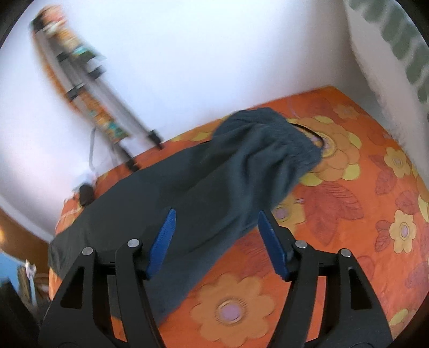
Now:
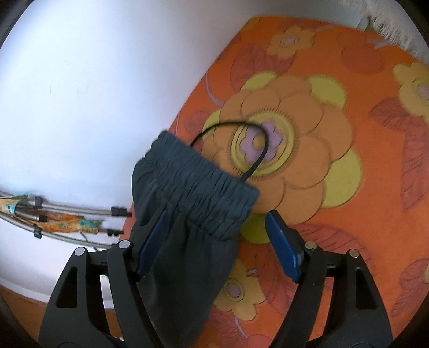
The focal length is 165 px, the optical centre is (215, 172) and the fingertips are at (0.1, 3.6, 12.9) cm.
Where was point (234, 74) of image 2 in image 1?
[310, 108]
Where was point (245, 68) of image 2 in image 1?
[317, 109]
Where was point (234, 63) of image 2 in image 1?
[312, 102]
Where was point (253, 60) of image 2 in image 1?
[324, 108]
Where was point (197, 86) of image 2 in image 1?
[280, 99]
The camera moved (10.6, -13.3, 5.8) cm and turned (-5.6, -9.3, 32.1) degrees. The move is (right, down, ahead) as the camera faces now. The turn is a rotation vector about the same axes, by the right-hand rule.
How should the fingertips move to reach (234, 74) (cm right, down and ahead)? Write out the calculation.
Same point in image 1: (310, 108)
Lens distortion: too large to triangulate
Depth by eye ≈ 17.4 cm
Right of the camera ≈ 2.4 cm
Down from the camera ≈ -11.9 cm
Offset = (right, down, depth) - fingertips = (2.4, -11.9, 17.4) - (0.1, 3.6, 12.9) = (2.3, -15.5, 4.5) cm
Is that point where the fingertips would close? no
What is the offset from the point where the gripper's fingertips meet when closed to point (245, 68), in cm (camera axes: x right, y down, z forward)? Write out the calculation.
Same point in image 1: (317, 109)
Lens distortion: too large to triangulate
Depth by eye ≈ 16.3 cm
Right of the camera ≈ 3.5 cm
Down from the camera ≈ -12.1 cm
Offset = (right, down, depth) - fingertips = (3.5, -12.1, 16.3) - (0.1, 3.6, 12.9) = (3.4, -15.7, 3.4) cm
Is that point where the fingertips would close? no
